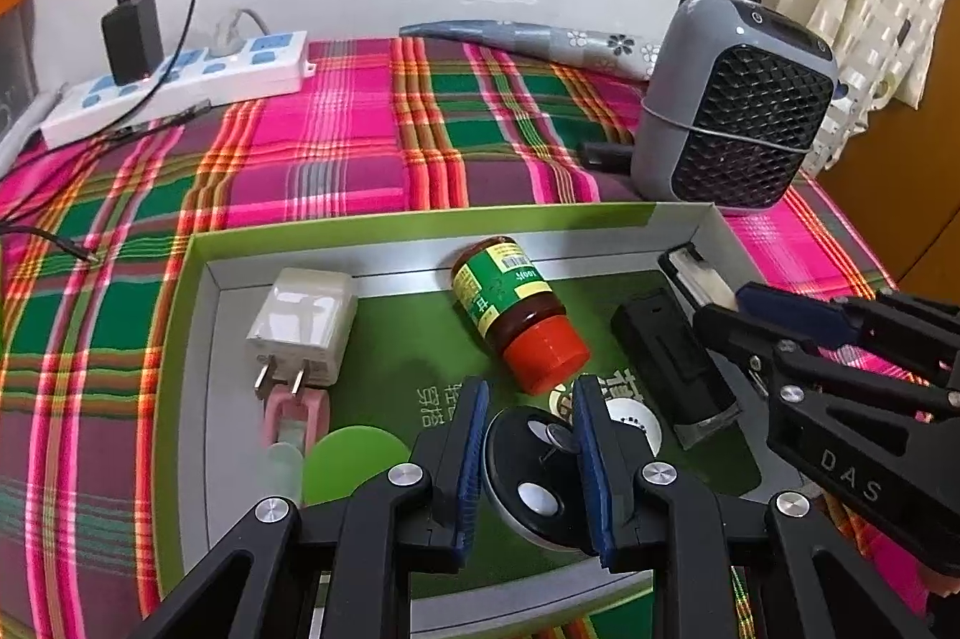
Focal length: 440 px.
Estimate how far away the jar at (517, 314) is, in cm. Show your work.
True span: about 3.1 cm
Endpoints: (481, 341), (552, 290)
Span in the image = sqrt((552 - 481)^2 + (341 - 290)^2) = 87 px
Depth = focal length * true span / span in the image = 440 * 3.1 / 87 = 15.7 cm
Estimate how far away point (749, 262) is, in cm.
18.8
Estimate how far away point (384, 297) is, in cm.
17.6
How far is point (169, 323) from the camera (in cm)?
11.1
